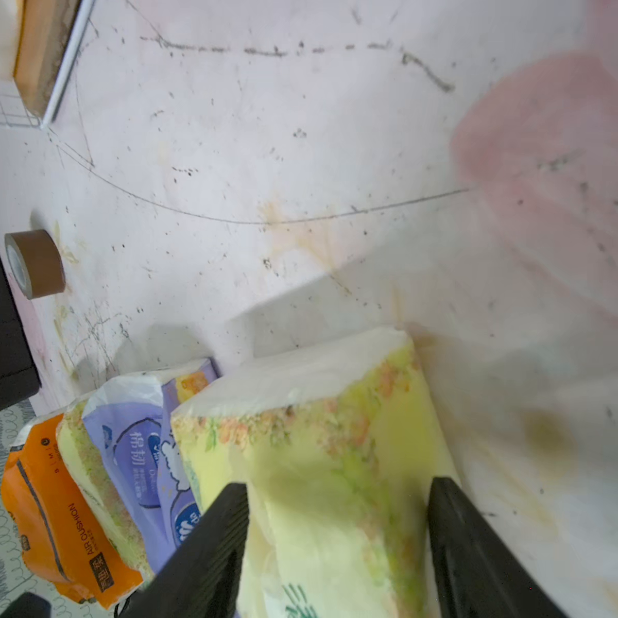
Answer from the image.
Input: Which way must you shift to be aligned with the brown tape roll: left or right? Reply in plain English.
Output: Pretty sure it's left.
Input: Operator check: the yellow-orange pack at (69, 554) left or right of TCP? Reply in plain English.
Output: I'd say left.
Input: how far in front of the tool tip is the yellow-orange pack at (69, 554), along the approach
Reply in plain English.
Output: Close to 0.088m.
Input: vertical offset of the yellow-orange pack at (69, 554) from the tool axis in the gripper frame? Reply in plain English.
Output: It's 0.185m down.
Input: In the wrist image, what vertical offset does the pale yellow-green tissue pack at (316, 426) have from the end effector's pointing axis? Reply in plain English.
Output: 0.024m up relative to the gripper axis.
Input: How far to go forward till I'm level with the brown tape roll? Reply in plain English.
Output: About 0.217m, forward only.
